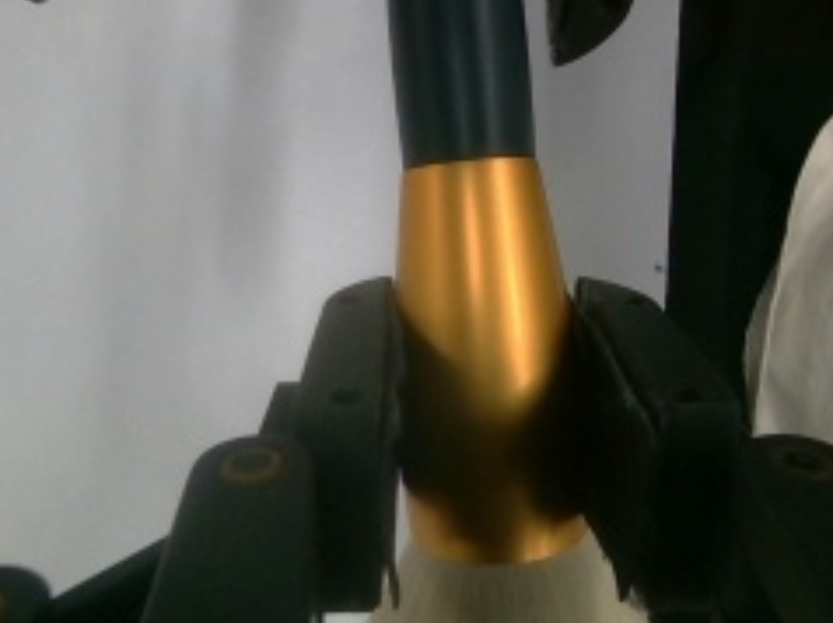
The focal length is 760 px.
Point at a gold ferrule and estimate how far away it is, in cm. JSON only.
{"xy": [481, 285], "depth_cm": 7.9}
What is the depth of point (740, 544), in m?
0.065
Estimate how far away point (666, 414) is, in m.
0.066
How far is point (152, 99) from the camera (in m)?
0.184
